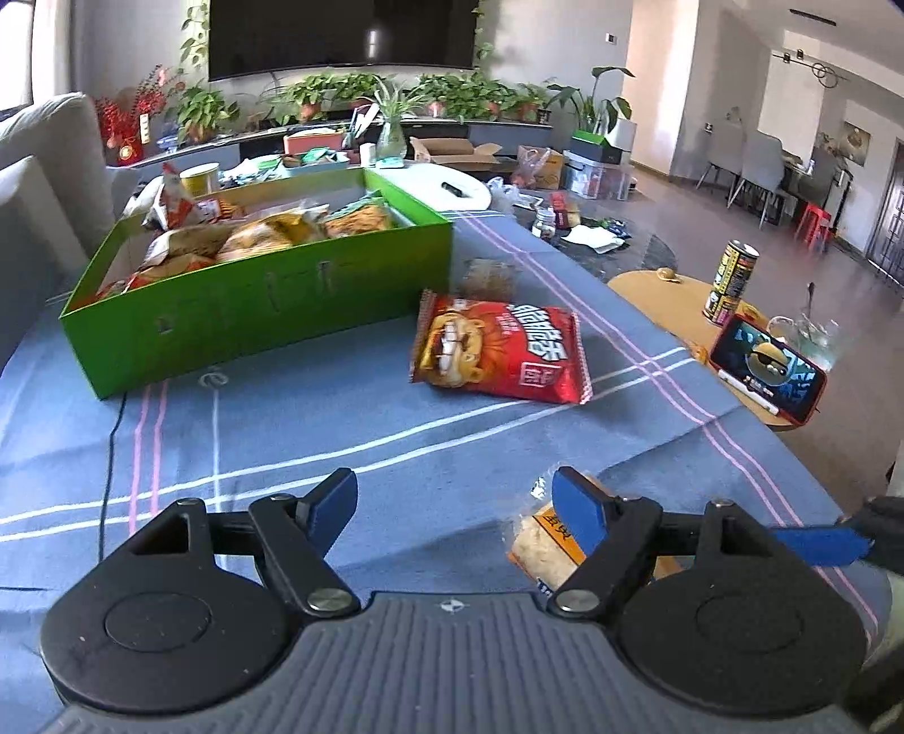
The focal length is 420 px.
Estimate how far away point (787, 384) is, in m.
0.36
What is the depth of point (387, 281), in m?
0.26
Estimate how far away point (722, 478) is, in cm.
18.6
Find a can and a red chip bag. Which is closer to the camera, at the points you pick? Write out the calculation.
Can: at (732, 283), depth ≈ 47.0 cm
Red chip bag: at (503, 353), depth ≈ 21.6 cm
Depths: 21.6 < 47.0
Answer: red chip bag
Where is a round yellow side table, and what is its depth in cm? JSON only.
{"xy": [678, 305], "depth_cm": 54.2}
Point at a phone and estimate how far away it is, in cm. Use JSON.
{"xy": [766, 367], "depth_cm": 38.2}
